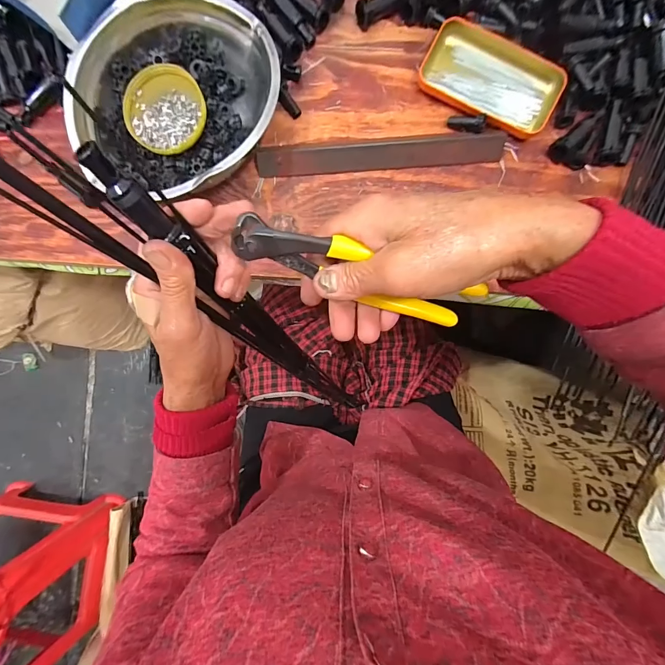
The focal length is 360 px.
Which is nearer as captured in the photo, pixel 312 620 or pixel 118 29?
pixel 312 620

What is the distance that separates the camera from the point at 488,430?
2.984 feet

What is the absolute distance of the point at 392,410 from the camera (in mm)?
519

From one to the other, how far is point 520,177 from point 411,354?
289mm

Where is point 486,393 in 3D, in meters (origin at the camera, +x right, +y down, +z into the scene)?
(0.329, 0.137, 0.788)

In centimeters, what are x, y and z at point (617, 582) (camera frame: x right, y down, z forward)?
(14.7, 13.1, 18.6)

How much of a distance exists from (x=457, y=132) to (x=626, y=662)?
442mm

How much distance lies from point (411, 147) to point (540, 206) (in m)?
0.264

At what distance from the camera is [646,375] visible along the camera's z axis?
0.760ft

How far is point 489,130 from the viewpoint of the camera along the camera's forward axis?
416 millimetres

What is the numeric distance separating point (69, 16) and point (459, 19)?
0.389 metres

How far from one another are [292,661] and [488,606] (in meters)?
0.103

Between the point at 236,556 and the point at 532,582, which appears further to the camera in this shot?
the point at 236,556

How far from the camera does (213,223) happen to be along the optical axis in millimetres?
233

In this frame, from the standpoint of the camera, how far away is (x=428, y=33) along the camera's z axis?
434mm

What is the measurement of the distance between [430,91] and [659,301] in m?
0.339

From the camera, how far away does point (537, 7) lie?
0.411 metres

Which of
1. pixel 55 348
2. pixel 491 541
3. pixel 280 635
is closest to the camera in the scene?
pixel 280 635

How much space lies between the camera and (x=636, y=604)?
17.5cm

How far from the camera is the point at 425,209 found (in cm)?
19.0

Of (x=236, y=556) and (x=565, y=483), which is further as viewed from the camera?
(x=565, y=483)

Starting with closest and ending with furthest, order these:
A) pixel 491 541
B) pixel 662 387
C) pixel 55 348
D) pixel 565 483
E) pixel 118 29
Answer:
1. pixel 491 541
2. pixel 662 387
3. pixel 118 29
4. pixel 565 483
5. pixel 55 348

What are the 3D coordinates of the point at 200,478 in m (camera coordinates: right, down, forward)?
(-0.118, 0.130, 0.296)
